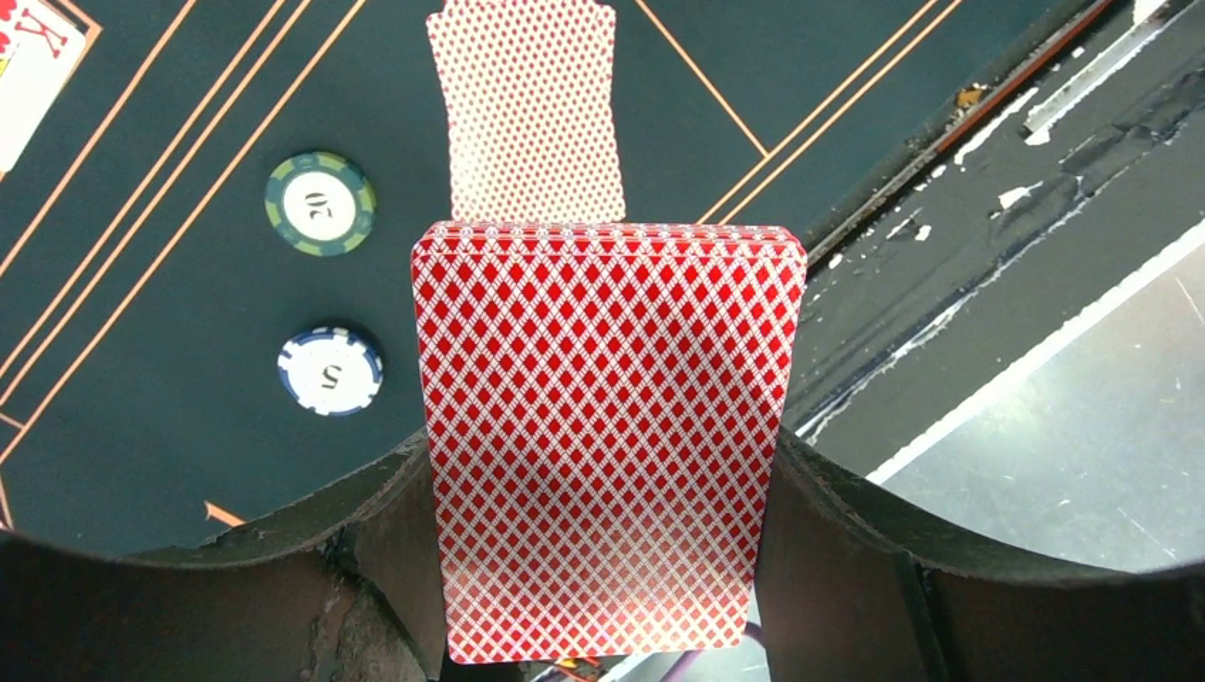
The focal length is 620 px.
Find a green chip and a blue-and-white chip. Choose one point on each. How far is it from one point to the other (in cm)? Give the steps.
Green chip: at (321, 205), depth ≈ 24.0 cm
Blue-and-white chip: at (330, 368), depth ≈ 26.4 cm
Gap across the image ≈ 6.5 cm
Depth gap = 26.4 - 24.0 = 2.4 cm
Straight-line distance = sqrt(gap across the image^2 + depth gap^2) = sqrt(6.5^2 + 2.4^2) = 6.9 cm
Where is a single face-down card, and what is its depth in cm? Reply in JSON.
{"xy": [527, 107], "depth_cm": 24.0}
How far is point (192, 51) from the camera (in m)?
0.219
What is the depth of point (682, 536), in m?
0.118
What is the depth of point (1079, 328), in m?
0.316
